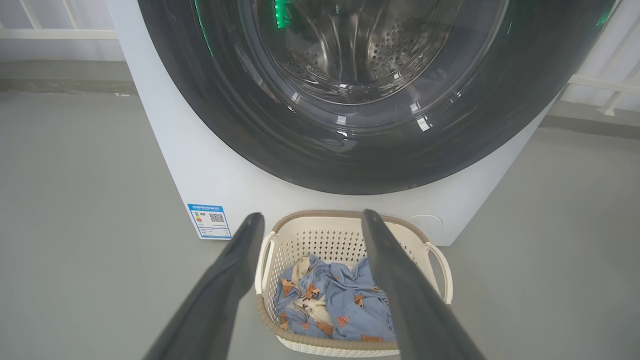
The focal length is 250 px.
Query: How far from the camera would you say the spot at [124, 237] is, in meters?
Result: 0.554 meters
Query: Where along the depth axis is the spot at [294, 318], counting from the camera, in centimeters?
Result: 39.5 centimeters
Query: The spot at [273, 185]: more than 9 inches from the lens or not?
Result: Yes
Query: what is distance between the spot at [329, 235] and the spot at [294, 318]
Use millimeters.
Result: 162 millimeters
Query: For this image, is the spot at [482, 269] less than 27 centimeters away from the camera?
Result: No
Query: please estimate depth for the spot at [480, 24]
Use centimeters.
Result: 28.0 centimeters
